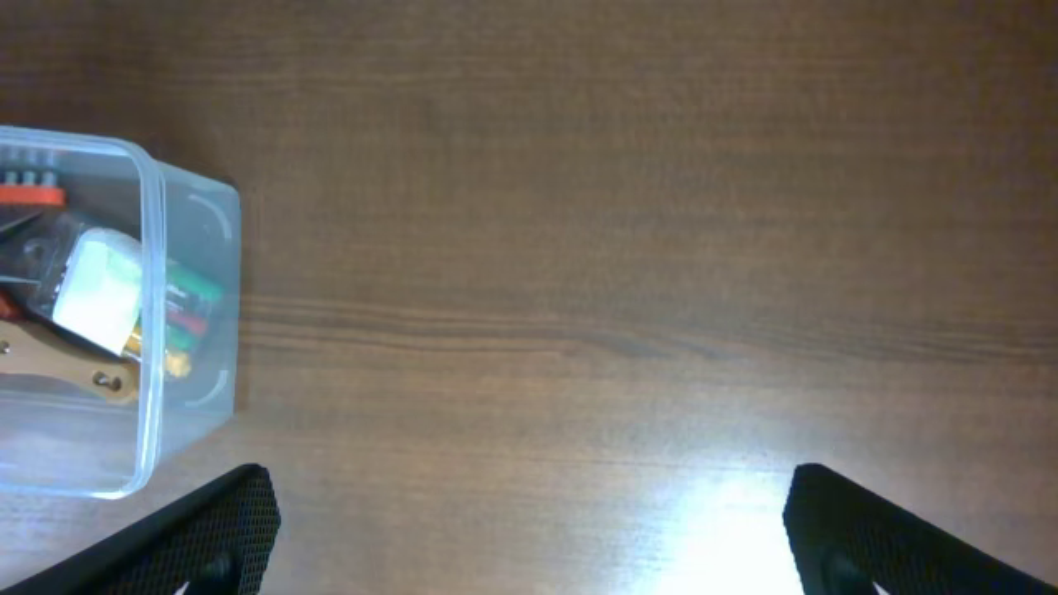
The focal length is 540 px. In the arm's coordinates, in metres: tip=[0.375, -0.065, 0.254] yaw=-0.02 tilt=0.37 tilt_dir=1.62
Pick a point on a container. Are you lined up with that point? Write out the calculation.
Container: pixel (86, 445)
Spot straight below the gripper: (537, 326)
Gap right in the image ≈ -0.322 m
Gap up in the image ≈ -0.088 m
Image right, in the arm's axes = (cos(yaw), sin(yaw)) = (cos(-0.02), sin(-0.02)) = (1.000, -0.020)
Image up, in the arm's axes = (-sin(yaw), cos(yaw)) = (0.020, 1.000)
Move = gap right × image right + gap up × image up = -0.322 × (1.000, -0.020) + (-0.088) × (0.020, 1.000) = (-0.324, -0.082) m
Goal = tip + move = (0.375, -0.065) + (-0.324, -0.082) = (0.051, -0.147) m
Distance to move = √((-0.324)² + (-0.082)²) = 0.334 m
Lined up (within 0.02 m)? 0.334 ≥ 0.02, so no
